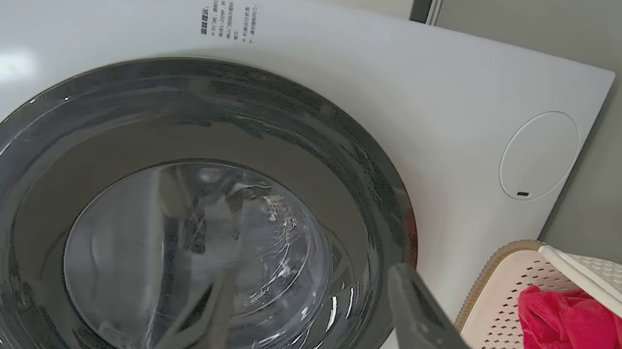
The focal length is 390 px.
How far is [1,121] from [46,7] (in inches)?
3.68

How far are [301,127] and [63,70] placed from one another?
190mm

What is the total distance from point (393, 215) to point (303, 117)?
0.450 ft

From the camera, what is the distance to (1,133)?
0.964 ft

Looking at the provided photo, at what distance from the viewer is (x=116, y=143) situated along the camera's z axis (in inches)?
12.40

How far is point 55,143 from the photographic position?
0.304 meters

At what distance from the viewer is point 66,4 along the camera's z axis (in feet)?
0.924

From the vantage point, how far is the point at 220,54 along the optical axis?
1.023 ft

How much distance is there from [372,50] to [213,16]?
0.429 feet

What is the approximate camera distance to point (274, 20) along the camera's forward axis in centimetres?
31.0

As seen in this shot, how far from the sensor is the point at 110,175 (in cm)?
32.6

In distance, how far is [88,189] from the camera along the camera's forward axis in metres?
0.327

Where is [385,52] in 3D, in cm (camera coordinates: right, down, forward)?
(6.3, -10.3, 33.7)

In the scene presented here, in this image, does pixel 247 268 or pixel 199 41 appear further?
pixel 247 268

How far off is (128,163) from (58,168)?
5.4cm

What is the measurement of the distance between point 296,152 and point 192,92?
0.323 feet

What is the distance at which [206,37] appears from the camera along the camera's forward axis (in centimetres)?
30.6

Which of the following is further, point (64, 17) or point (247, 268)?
point (247, 268)

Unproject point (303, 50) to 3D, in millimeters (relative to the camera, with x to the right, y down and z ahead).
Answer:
(-6, -100, 323)

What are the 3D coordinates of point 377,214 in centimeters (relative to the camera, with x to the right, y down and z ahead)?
(6.6, 4.0, 38.1)

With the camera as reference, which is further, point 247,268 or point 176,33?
point 247,268
